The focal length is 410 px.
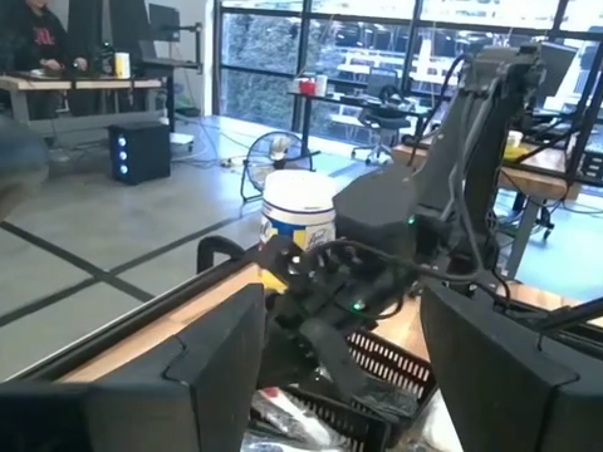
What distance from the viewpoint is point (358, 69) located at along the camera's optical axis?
14.262 feet

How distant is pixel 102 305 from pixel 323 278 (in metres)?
2.042

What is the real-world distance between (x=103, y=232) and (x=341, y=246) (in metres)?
2.840

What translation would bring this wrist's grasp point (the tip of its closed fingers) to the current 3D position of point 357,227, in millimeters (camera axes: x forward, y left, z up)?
(199, -29, 19)

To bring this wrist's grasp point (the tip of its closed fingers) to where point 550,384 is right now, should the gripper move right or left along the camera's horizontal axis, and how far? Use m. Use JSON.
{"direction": "right", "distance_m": 0.023}

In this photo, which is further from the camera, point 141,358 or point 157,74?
point 157,74

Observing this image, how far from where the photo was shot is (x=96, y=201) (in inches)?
130.51

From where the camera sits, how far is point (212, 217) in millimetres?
3229

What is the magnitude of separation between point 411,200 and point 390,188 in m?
0.021

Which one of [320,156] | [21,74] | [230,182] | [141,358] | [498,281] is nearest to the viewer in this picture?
[141,358]

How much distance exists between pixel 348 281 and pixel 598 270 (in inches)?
126.41

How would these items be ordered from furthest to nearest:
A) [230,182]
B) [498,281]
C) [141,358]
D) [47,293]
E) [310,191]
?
1. [230,182]
2. [47,293]
3. [498,281]
4. [310,191]
5. [141,358]

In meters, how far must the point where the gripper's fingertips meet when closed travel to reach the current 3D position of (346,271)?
0.229

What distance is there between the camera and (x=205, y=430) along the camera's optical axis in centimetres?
6.1

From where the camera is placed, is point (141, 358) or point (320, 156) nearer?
point (141, 358)

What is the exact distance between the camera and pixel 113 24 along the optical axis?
3590 mm

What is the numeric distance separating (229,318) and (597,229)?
4.417 metres

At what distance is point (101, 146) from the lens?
13.577 feet

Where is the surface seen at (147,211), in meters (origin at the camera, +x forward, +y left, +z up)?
(3.221, 1.204, 0.113)

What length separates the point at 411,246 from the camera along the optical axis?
329 millimetres

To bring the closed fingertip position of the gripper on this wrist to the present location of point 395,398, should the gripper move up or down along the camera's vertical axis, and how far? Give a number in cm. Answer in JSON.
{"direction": "down", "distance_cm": 18.2}

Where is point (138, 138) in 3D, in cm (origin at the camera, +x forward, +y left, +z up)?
(365.3, 144.3, 77.6)

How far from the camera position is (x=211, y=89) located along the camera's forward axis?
512.6 cm

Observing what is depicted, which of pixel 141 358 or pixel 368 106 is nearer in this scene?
pixel 141 358

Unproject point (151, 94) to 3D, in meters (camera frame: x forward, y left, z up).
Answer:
(4.002, 1.460, 1.279)

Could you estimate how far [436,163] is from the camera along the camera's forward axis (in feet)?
1.354

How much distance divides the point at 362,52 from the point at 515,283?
3.999 meters
